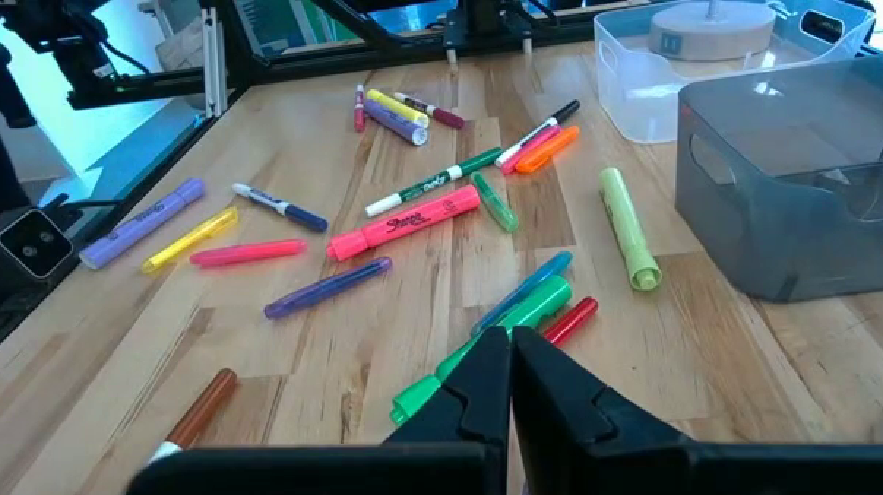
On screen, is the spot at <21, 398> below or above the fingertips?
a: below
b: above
a
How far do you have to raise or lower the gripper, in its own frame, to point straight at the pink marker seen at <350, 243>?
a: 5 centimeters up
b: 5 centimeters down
b
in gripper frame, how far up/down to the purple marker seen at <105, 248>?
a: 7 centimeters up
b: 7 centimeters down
b
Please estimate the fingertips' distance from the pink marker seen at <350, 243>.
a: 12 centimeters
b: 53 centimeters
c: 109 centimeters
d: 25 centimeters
d
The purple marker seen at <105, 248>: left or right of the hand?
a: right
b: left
b
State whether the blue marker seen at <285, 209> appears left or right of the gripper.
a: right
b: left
b
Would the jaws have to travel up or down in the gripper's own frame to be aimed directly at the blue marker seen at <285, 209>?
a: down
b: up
a
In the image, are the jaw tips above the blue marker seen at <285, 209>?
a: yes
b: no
b
